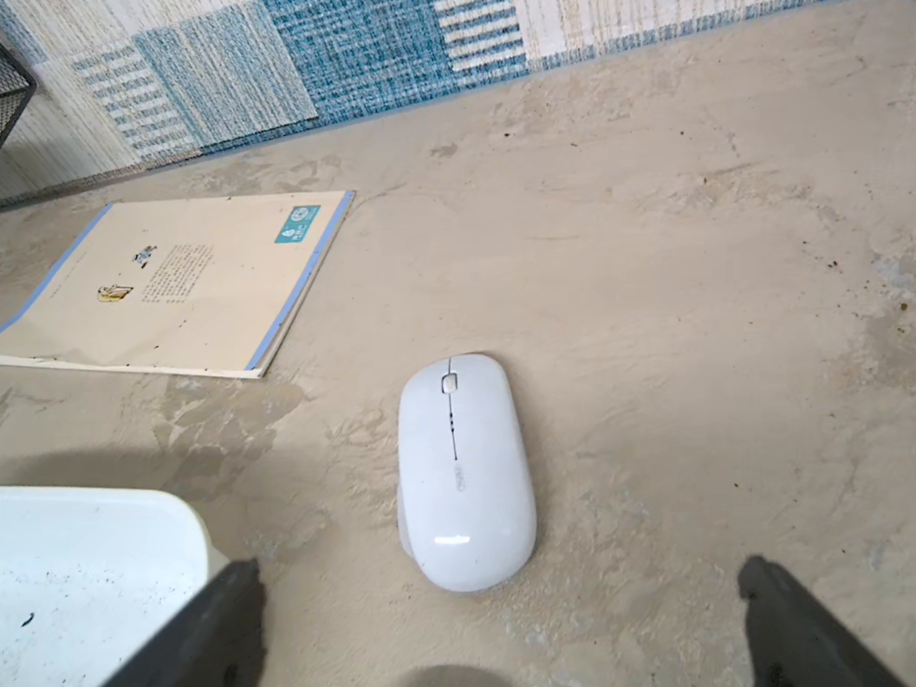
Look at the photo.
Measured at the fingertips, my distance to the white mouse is 174 mm.
